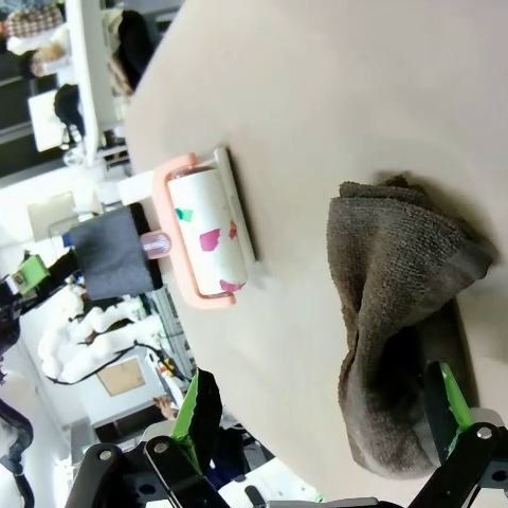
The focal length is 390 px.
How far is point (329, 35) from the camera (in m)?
0.185
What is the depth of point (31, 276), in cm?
31.5
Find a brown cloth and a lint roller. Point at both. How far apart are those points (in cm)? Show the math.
Brown cloth: pixel (403, 258), depth ≈ 14.9 cm
Lint roller: pixel (203, 237), depth ≈ 30.9 cm
Gap across the image ≈ 12.3 cm
Depth gap = 30.9 - 14.9 = 16.0 cm
Straight-line distance = √(gap across the image² + depth gap²) = √(12.3² + 16.0²) = 20.2 cm
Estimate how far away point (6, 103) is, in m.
3.757
